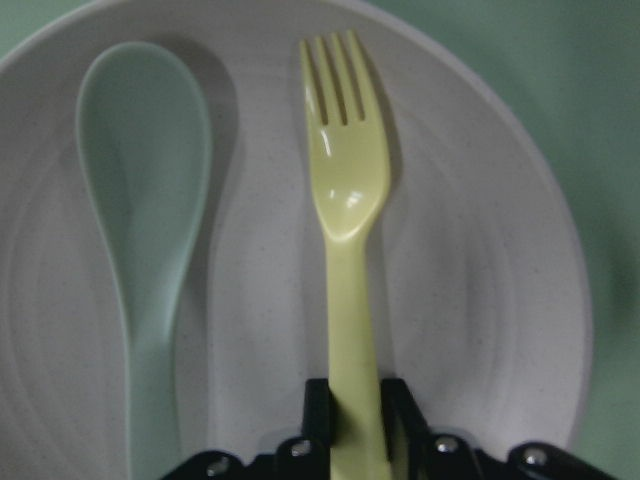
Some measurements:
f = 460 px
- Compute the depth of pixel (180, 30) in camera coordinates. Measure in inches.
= 5.1
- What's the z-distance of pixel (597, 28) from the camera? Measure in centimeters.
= 13.6
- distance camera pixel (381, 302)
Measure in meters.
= 0.148
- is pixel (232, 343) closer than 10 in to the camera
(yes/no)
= Yes.
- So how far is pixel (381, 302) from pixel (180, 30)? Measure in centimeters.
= 10.0
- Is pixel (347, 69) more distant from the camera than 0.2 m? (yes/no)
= No.
